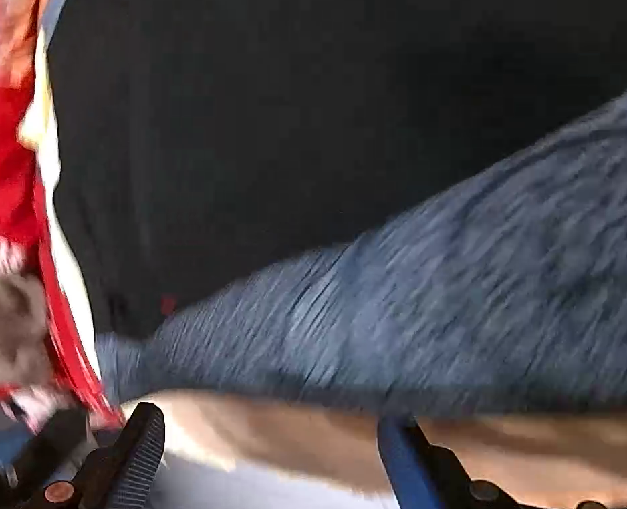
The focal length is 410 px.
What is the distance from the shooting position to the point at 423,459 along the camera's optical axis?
8.8cm

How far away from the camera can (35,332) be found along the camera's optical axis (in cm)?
111.4

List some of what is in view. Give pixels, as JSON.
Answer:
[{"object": "beige cloth", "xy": [546, 451]}]

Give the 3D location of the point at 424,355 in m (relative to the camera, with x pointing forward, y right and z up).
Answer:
(0.104, 0.030, -0.026)

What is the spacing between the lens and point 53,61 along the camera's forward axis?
255 mm

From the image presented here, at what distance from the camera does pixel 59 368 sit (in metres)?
1.191

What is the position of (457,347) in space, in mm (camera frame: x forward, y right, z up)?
(98, 37, -22)

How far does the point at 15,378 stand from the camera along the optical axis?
1094mm

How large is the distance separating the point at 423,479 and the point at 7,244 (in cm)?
114.9

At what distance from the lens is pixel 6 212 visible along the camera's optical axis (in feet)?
2.413

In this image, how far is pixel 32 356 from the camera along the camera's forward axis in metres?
1.116

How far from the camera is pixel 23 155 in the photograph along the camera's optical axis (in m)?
0.580
